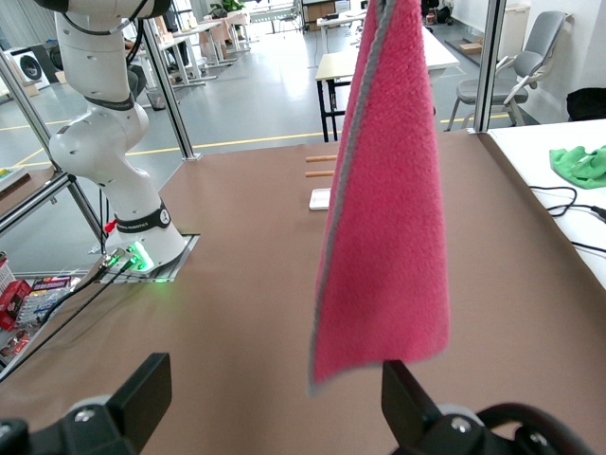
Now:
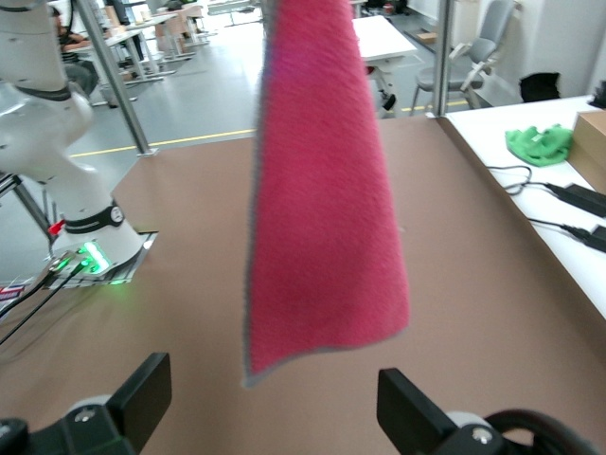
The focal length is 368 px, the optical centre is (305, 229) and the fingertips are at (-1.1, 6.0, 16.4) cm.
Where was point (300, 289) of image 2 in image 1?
[360, 309]
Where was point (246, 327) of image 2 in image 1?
[313, 341]
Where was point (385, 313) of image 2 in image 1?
[431, 334]
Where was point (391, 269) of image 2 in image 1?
[440, 294]
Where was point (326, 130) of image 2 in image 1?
[399, 174]
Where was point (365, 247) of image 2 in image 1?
[420, 275]
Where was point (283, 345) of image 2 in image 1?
[340, 359]
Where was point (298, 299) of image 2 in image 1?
[357, 318]
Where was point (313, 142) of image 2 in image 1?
[388, 183]
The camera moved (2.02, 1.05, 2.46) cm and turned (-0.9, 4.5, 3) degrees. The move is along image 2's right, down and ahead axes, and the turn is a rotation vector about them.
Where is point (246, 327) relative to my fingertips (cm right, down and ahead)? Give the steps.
Same point in image 1: (313, 341)
Lens distortion: small
Corrected for the turn = (313, 341) rotated by (0.9, -4.5, -3) degrees = (290, 335)
Shift in x = 290 − 246 = 44 px
Pixels from centre = 290 − 305 = -15 px
Depth = (focal length × move right − pixels from centre × move ahead) ÷ shift = (368 × 2.02 − (-15) × 2.46) ÷ 44 = (743.36 − (-36.9)) ÷ 44 = 780.26 ÷ 44 = 17.7 cm
Right of the camera = (x − centre x) × depth ÷ focal length = (246 − 305) × 17.7 ÷ 368 = -2.8 cm
Down from the camera = (y − centre y) × depth ÷ focal length = (327 − 229) × 17.7 ÷ 368 = 4.7 cm
From the fingertips = (right, down, depth) − fingertips = (-2.8, 4.7, 17.7) − (-1.1, 6.0, 16.4) = (-1.7, -1.3, 1.3) cm
Between the fingers? maybe
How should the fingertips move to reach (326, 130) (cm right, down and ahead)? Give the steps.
Same point in image 1: (399, 174)
Lens distortion: small
Corrected for the turn = (399, 174) rotated by (0.9, -4.5, -3) degrees = (366, 165)
Shift in x = 366 − 326 = 40 px
Pixels from centre = 366 − 305 = 61 px
Depth = (focal length × move right − pixels from centre × move ahead) ÷ shift = (368 × 2.02 − 61 × 2.46) ÷ 40 = (743.36 − 150.06) ÷ 40 = 593.3 ÷ 40 = 14.8 cm
Right of the camera = (x − centre x) × depth ÷ focal length = (326 − 305) × 14.8 ÷ 368 = 0.8 cm
Down from the camera = (y − centre y) × depth ÷ focal length = (130 − 229) × 14.8 ÷ 368 = -4.0 cm
From the fingertips = (right, down, depth) − fingertips = (0.8, -4.0, 14.8) − (-1.1, 6.0, 16.4) = (1.9, -10.0, -1.6) cm
Between the fingers? no
